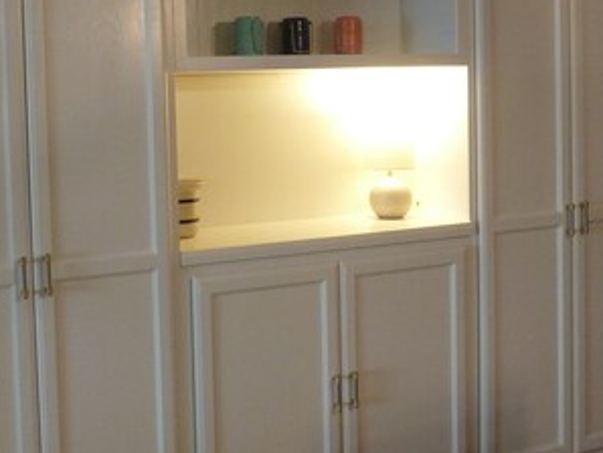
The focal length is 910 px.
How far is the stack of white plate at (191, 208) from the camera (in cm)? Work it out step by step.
Edges: (189, 178), (185, 239)
True span ~ 17.0 cm
Span in pixels = sqrt((189 - 185)**2 + (239 - 178)**2) = 61 px
Depth = focal length * true span / span in pixels = 910 * 17.0 / 61 = 253.6 cm
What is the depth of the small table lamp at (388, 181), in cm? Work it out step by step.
Edges: (391, 143), (390, 220)
True span ~ 24.0 cm
Span in pixels = sqrt((391 - 390)**2 + (220 - 143)**2) = 77 px
Depth = focal length * true span / span in pixels = 910 * 24.0 / 77 = 283.6 cm
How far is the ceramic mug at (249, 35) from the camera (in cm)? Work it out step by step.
Edges: (249, 15), (249, 56)
True span ~ 11.6 cm
Span in pixels = 56 - 15 = 41 px
Depth = focal length * true span / span in pixels = 910 * 11.6 / 41 = 257.5 cm
